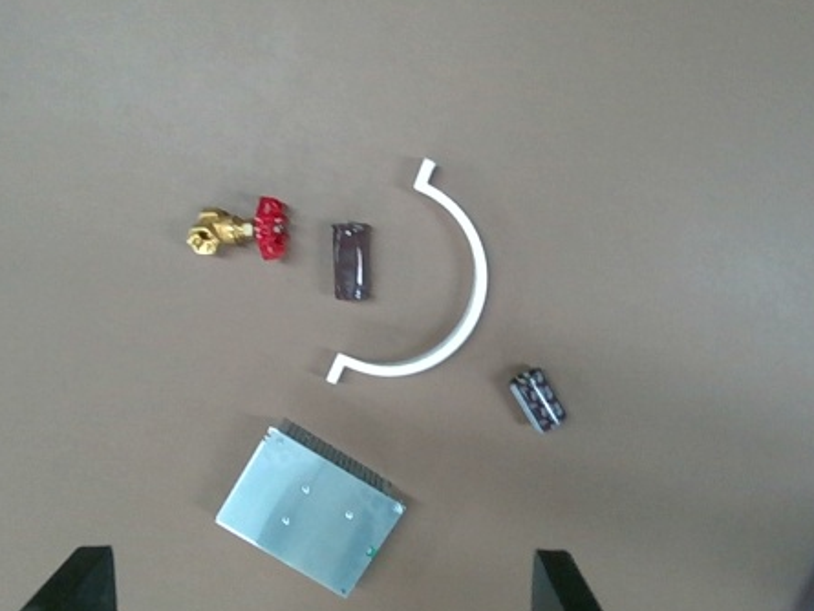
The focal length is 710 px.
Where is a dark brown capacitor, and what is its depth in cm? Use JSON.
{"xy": [350, 260], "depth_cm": 57.5}
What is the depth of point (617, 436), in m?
0.611
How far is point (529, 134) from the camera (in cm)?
57.8
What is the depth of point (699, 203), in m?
0.579
